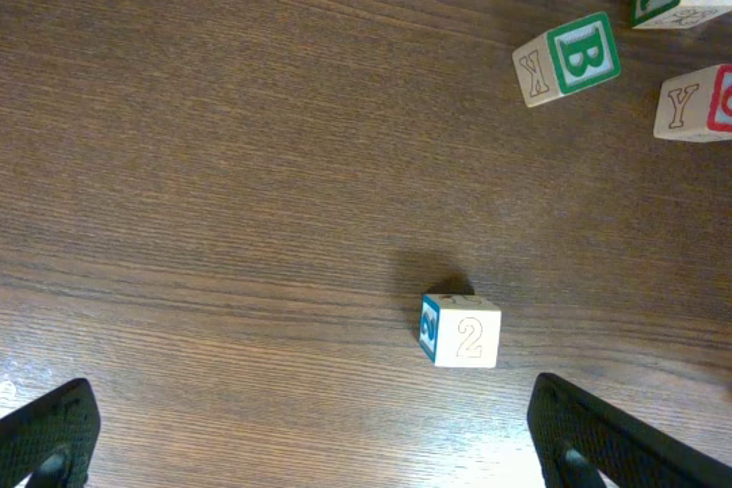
Q1. If a hook dragged the pale block @ (702, 110) horizontally until it lined up with the picture's centre, would it move right or left?
A1. left

Q2. Starting your eye at the pale block @ (702, 110) in the image and moving it to the number block @ (458, 330), does your gaze move right or left?
A2. left

